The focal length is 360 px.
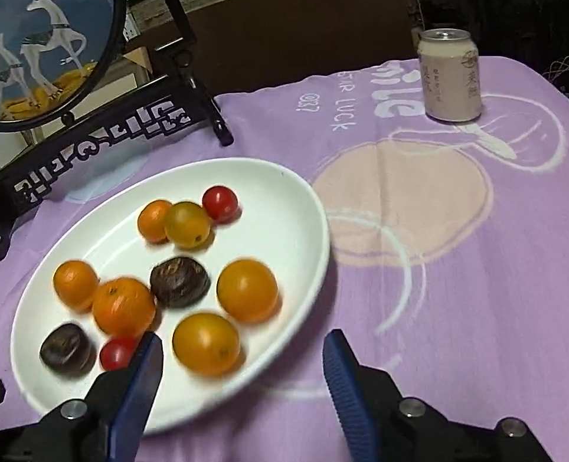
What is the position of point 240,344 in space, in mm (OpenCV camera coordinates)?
(-23, 60, 184)

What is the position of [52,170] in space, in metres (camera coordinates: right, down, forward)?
(-0.335, -0.092, 0.446)

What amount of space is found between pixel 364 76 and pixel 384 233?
32.5 cm

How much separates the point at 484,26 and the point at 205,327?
272.5 cm

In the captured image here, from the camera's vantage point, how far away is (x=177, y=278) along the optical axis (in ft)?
0.753

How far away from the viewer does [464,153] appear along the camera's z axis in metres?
0.288

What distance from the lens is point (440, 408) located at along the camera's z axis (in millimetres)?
149

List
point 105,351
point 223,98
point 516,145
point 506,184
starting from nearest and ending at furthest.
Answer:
1. point 105,351
2. point 506,184
3. point 516,145
4. point 223,98

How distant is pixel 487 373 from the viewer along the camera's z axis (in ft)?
0.500

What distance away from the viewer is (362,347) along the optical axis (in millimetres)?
189

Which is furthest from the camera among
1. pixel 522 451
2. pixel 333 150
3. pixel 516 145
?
pixel 333 150

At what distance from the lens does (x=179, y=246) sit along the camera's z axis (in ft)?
0.895

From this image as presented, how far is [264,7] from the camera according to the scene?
36.49 inches

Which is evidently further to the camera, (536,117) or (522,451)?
(536,117)

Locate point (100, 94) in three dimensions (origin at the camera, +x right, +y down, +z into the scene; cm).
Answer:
(-63.2, -49.0, 109.6)

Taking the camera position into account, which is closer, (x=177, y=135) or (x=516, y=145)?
(x=516, y=145)

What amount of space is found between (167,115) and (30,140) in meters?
1.212

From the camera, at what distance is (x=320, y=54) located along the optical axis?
0.987m

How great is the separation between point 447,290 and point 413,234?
0.052 m

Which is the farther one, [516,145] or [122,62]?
[122,62]

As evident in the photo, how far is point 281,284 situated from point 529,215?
0.182 m

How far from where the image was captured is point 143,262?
0.288 m

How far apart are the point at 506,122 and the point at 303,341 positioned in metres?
0.293
